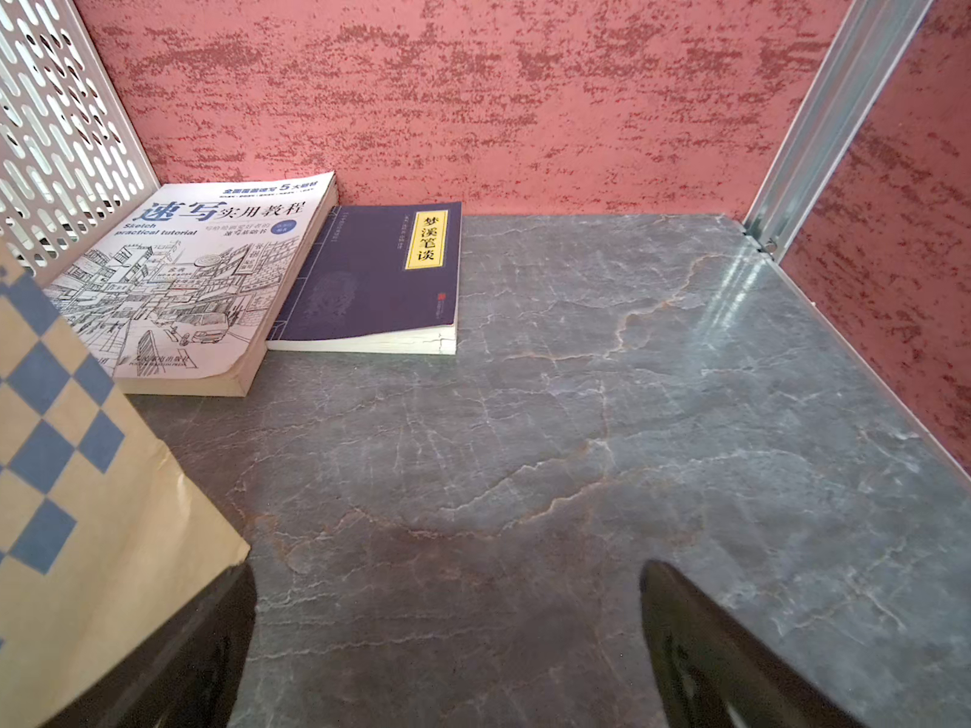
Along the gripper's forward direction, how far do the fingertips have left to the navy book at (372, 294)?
228 millimetres along the approach axis.
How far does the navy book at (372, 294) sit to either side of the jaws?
Close to 53 millimetres left.
